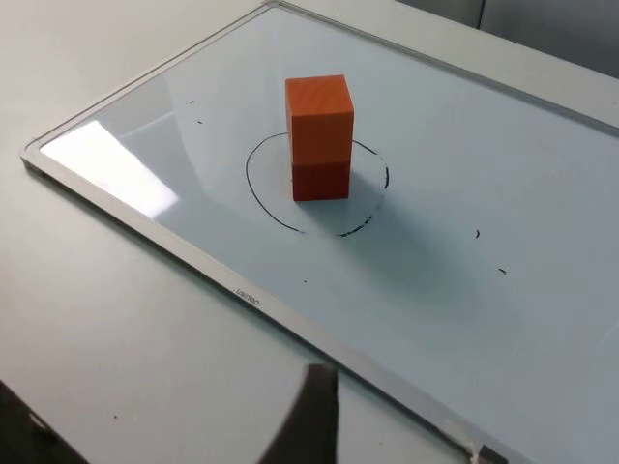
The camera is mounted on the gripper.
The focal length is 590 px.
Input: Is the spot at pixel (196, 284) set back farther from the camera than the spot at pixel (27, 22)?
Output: Nope
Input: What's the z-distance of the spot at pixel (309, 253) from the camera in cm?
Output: 49.3 cm
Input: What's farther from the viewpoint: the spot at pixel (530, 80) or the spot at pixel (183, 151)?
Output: The spot at pixel (530, 80)
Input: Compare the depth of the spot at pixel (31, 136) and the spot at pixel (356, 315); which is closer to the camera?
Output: The spot at pixel (356, 315)
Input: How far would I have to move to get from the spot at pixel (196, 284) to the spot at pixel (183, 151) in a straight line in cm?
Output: 16.5 cm
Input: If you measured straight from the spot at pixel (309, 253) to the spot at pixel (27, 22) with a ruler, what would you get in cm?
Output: 52.5 cm
